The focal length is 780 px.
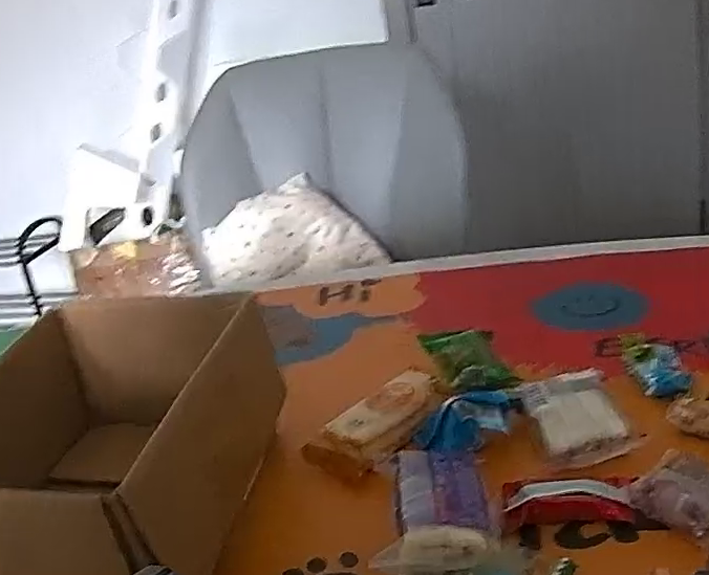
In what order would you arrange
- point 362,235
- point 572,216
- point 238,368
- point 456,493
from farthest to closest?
point 572,216 → point 362,235 → point 238,368 → point 456,493

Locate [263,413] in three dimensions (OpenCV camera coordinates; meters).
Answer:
(-0.055, 0.075, 0.466)

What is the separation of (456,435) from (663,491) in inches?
5.11

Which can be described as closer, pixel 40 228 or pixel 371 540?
pixel 371 540

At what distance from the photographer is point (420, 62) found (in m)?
1.223

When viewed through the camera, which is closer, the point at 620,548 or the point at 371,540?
the point at 620,548

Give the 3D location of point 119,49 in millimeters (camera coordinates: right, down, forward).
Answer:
(-683, -697, 2131)

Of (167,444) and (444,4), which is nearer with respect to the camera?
(167,444)

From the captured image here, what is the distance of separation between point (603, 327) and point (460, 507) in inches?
11.31

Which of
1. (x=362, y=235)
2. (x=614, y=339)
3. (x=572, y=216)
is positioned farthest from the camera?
(x=572, y=216)

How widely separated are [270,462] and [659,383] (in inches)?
10.07

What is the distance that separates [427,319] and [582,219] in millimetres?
1670

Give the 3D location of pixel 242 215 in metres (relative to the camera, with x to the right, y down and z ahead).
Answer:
(-0.171, -0.112, 1.193)

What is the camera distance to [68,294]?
7.317ft

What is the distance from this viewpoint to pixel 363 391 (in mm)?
553

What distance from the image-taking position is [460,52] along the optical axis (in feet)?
6.699

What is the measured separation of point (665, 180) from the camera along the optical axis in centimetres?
210.2

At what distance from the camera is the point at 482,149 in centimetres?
214.6

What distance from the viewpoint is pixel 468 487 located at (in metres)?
0.363

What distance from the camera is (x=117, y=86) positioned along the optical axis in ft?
7.144

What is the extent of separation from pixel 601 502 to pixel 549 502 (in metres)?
0.028

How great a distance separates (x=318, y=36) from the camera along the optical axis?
207.1 cm

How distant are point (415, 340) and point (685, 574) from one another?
0.309 m
